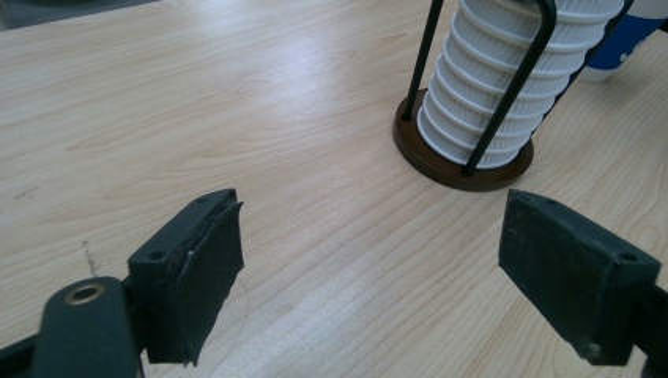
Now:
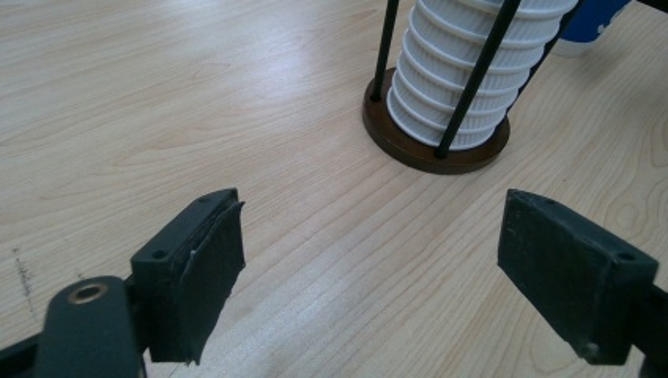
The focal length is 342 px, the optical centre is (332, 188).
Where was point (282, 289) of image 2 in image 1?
[320, 290]
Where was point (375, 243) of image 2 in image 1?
[406, 252]
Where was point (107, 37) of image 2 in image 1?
[160, 53]
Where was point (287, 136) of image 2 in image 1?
[323, 149]
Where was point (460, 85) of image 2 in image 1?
[490, 109]
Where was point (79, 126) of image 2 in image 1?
[136, 134]
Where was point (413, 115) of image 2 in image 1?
[443, 135]
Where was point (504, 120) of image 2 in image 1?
[529, 142]
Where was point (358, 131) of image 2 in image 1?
[389, 147]
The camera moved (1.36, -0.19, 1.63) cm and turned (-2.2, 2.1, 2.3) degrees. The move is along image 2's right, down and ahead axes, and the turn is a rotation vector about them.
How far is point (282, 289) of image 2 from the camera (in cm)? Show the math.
Same point in image 1: (320, 290)
Lens distortion: small
Corrected for the turn = (320, 290) rotated by (2.2, -2.1, -2.3) degrees = (311, 277)
Parallax in x = 311 - 282 = 29 px
Pixels from centre = 311 - 332 = -21 px
Depth = (focal length * move right - pixels from centre * move ahead) / parallax = (342 * 1.36 - (-21) * 1.63) / 29 = (465.12 - (-34.23)) / 29 = 499.35 / 29 = 17.2 cm
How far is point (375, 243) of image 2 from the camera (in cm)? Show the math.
Same point in image 1: (406, 252)
Lens distortion: small
Corrected for the turn = (406, 252) rotated by (2.2, -2.1, -2.3) degrees = (395, 235)
Parallax in x = 395 - 375 = 20 px
Pixels from centre = 395 - 332 = 63 px
Depth = (focal length * move right - pixels from centre * move ahead) / parallax = (342 * 1.36 - 63 * 1.63) / 20 = (465.12 - 102.69) / 20 = 362.43 / 20 = 18.1 cm
